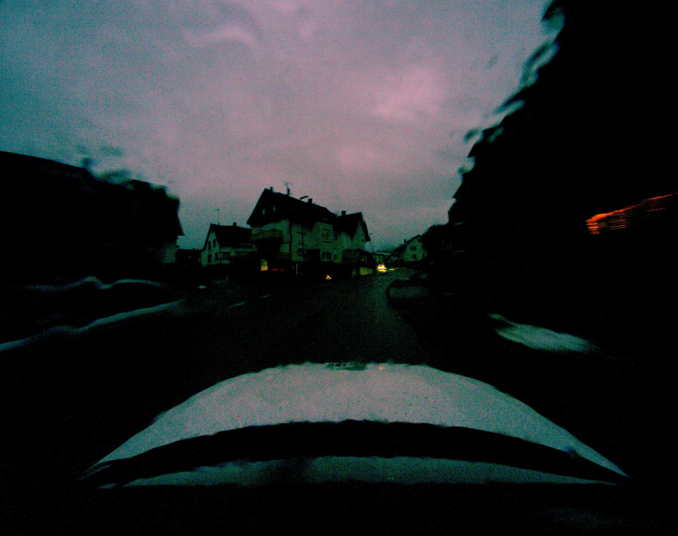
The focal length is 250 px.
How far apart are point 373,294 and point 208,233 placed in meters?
46.9

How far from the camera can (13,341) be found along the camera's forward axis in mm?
2383

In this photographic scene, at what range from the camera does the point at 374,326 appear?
21.8 ft

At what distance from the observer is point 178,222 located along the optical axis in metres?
21.0

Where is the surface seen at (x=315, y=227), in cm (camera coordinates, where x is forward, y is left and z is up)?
(3374, 375, 517)

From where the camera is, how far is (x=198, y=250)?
195ft

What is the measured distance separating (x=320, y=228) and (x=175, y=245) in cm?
1724

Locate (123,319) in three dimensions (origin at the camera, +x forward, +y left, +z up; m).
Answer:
(3.50, 3.03, -0.72)

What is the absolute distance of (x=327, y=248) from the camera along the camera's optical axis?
113ft

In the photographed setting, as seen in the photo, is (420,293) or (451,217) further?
(451,217)

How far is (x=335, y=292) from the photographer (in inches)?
585

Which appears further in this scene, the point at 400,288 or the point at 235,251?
the point at 235,251

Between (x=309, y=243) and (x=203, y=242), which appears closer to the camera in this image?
(x=309, y=243)

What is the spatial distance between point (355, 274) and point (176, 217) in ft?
80.3

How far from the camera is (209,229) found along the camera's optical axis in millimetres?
49880

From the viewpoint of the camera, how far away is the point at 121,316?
3498 millimetres

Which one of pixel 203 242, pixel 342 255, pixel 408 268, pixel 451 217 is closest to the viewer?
pixel 451 217

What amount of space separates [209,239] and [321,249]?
28.6 metres

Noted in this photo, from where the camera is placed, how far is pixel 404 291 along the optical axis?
14.0 m

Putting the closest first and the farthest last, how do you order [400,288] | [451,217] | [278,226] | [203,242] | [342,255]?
1. [400,288]
2. [451,217]
3. [278,226]
4. [342,255]
5. [203,242]

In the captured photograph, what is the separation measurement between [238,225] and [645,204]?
56041 mm

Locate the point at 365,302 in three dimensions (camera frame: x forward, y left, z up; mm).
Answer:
(10827, -925, -1515)

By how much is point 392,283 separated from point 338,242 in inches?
805
